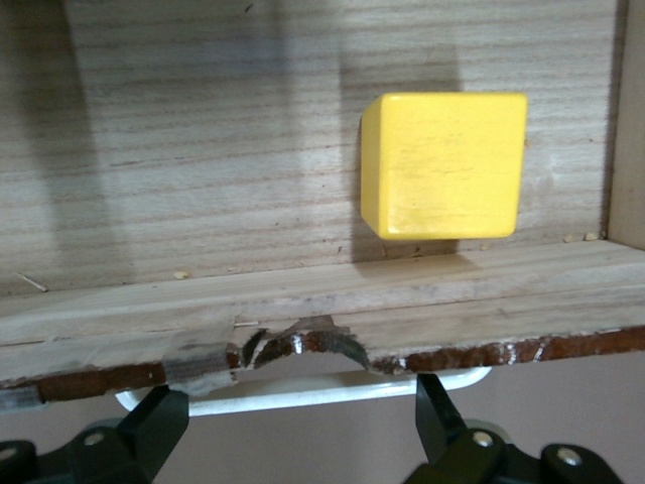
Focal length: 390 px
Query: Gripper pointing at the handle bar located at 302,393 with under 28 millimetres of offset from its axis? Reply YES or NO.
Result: YES
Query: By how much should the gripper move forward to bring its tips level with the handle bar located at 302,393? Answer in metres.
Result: About 0.027 metres.
